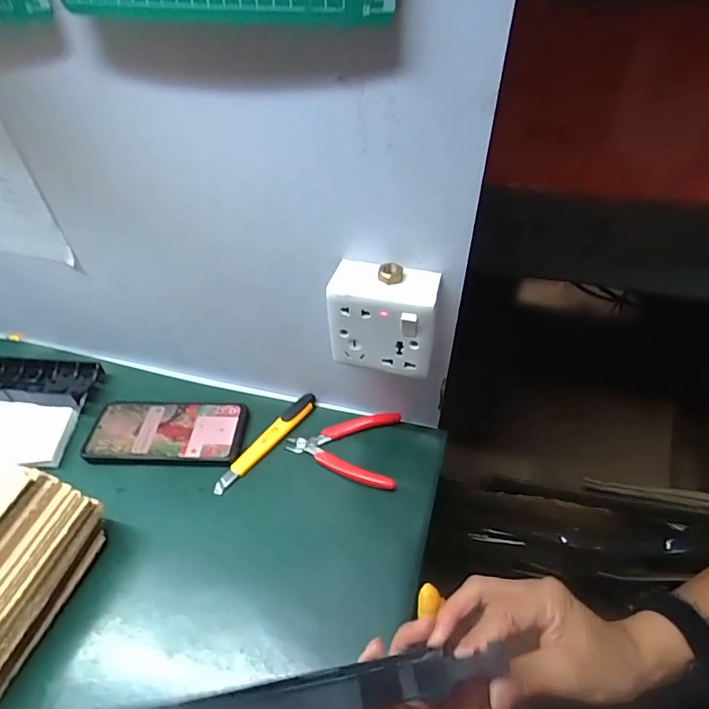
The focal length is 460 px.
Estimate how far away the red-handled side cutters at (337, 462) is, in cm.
49.5
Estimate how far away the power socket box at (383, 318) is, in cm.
39.5
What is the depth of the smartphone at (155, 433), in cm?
51.4
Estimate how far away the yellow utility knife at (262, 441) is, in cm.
50.3
